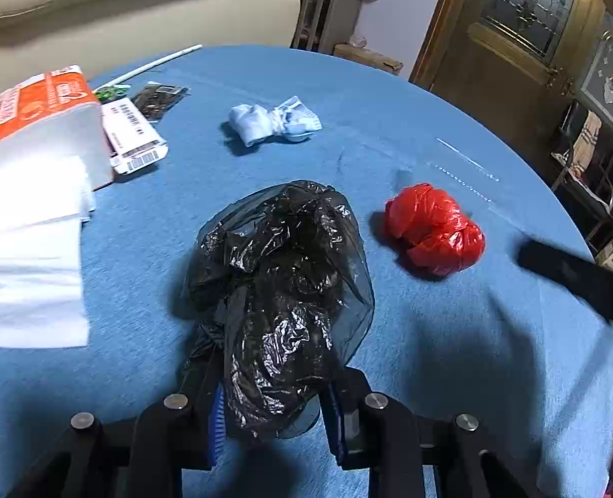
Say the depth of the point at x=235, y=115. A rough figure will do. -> 10 inches
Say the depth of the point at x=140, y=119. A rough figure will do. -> 9 inches
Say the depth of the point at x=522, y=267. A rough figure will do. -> 10 inches
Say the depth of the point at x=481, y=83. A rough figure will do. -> 75 inches
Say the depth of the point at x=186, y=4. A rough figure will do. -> 15 inches
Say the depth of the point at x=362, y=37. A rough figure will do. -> 78 inches
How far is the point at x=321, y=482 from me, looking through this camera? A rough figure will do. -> 4 inches
